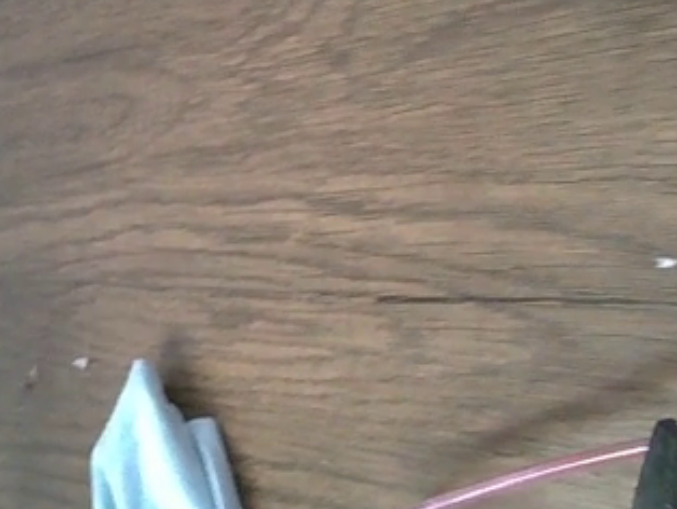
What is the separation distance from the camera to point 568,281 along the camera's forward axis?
220 millimetres

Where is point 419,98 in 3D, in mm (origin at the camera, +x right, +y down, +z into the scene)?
(23, -46, 247)

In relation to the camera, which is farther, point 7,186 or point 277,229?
point 7,186

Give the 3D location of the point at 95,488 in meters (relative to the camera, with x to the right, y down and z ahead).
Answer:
(-0.087, 0.083, 0.301)

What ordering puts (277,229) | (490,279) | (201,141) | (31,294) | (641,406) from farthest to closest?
(31,294) → (201,141) → (277,229) → (490,279) → (641,406)

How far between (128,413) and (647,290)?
175mm

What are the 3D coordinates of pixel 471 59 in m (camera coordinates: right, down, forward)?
(0.037, -0.055, 0.236)

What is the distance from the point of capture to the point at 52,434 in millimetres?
358

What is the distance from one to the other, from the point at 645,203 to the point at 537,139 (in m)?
0.032

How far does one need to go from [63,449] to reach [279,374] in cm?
12.9

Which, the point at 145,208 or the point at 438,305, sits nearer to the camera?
the point at 438,305

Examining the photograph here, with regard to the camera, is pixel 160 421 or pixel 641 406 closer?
pixel 641 406

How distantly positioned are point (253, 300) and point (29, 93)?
0.175 meters

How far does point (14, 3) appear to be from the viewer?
391mm

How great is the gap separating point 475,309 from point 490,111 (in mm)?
54

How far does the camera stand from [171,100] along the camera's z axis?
0.315 metres

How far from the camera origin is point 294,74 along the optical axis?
0.277 metres

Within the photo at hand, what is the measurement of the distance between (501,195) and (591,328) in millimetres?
41

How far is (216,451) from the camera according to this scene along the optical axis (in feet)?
0.948

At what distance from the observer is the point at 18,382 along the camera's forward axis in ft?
1.234

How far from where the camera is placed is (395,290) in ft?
0.825

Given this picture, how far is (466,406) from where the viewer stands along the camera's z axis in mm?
237

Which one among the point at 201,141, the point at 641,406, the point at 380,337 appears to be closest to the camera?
the point at 641,406
